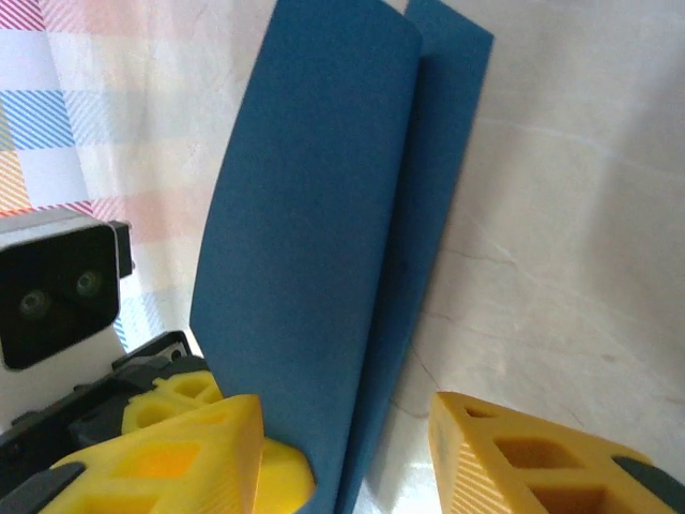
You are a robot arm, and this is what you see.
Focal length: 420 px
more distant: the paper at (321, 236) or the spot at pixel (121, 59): spot at pixel (121, 59)
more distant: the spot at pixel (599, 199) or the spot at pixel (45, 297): spot at pixel (45, 297)
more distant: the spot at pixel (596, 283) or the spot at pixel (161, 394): spot at pixel (161, 394)
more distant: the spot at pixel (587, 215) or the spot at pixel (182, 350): spot at pixel (182, 350)
